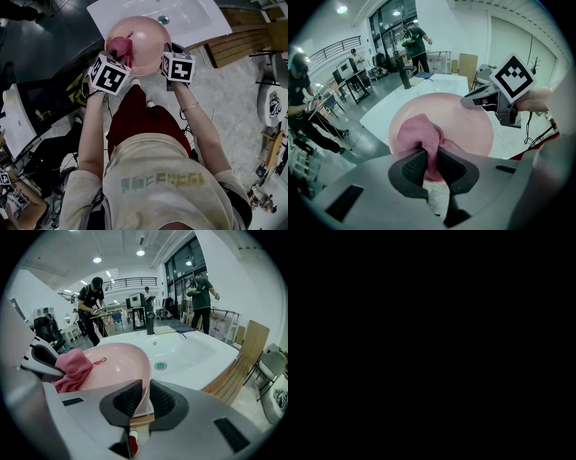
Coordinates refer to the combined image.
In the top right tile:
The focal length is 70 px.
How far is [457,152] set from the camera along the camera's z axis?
7.5cm

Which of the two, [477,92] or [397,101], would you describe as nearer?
[477,92]

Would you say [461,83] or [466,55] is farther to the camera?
[466,55]

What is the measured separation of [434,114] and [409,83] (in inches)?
10.82

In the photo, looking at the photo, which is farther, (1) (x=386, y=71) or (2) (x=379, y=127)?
(1) (x=386, y=71)

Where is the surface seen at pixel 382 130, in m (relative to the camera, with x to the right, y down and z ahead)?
(-0.168, 0.057, 0.203)

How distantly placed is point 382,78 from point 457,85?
13.243 ft

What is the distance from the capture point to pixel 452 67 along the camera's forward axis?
2.290 metres

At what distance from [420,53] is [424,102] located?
1.753 metres

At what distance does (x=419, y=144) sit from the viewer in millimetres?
94

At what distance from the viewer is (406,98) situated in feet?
1.097

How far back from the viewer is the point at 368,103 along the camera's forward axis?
4.610ft

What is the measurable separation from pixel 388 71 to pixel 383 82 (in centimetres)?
155.3

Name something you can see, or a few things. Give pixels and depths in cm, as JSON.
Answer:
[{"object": "bunched pink cloth", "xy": [420, 135], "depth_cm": 9.7}]

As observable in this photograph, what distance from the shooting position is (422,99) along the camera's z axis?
23.9 centimetres

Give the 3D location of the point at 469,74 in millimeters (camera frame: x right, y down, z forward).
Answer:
(1483, -1546, 2236)

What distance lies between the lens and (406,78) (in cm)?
34.5

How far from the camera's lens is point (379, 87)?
2031mm
